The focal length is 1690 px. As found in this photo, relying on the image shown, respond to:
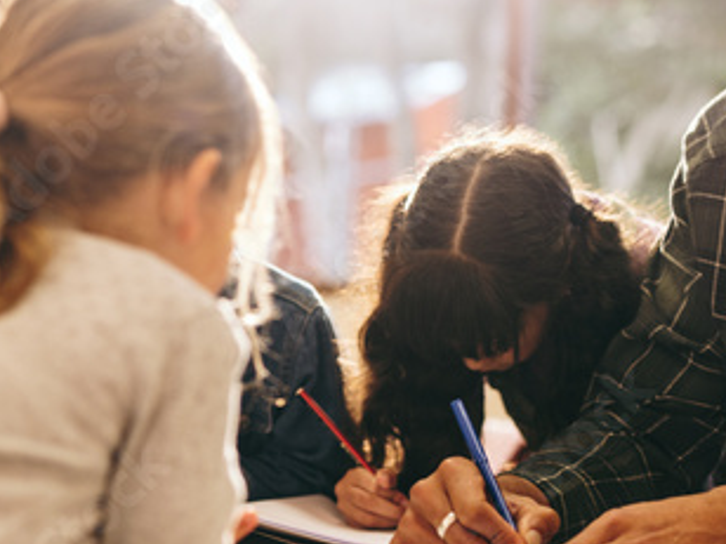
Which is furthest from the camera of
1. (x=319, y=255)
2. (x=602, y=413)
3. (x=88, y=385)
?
(x=319, y=255)

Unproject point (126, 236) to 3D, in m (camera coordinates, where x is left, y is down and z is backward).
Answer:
(0.17, -0.02, -1.18)

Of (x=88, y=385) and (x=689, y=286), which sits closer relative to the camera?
(x=88, y=385)

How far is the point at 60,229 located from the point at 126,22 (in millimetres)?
154

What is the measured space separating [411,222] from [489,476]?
0.57 m

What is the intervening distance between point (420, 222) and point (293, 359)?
234mm

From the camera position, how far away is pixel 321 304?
227cm

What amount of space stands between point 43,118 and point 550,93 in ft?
13.8

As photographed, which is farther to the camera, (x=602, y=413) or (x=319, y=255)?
(x=319, y=255)

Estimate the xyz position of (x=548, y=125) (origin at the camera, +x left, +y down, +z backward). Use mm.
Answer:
(-559, -442, -5223)

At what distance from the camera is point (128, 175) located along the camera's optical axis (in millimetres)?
1161

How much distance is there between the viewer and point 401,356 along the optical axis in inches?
80.8

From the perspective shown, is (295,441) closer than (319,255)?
Yes

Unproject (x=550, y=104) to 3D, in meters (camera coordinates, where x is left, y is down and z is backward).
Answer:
(-0.57, -0.51, -5.24)

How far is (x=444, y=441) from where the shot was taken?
6.69 ft

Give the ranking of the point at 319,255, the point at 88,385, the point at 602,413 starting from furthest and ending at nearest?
the point at 319,255 > the point at 602,413 > the point at 88,385

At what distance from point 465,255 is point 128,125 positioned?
0.94 m

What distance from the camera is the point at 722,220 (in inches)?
80.7

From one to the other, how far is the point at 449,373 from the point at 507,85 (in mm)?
3336

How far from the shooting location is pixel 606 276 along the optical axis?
2.14m

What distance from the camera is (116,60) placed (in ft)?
3.73

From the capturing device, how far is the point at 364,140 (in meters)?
5.53

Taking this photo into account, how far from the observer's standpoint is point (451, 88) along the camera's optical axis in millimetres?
5428
